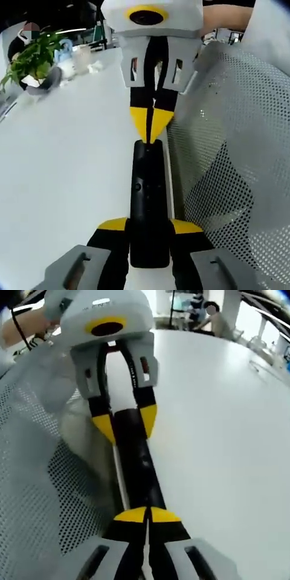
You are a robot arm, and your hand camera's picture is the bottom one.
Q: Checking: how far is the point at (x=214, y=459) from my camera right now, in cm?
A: Estimated at 16.3 centimeters.
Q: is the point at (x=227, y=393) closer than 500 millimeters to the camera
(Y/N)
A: Y
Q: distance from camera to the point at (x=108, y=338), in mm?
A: Roughly 93 millimeters from the viewpoint.
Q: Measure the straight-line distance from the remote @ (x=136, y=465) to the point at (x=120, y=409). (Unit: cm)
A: I'd say 11.2 centimeters.
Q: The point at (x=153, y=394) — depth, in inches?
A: Approximately 5.3 inches.
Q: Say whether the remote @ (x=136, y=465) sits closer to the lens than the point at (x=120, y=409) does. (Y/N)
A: Y
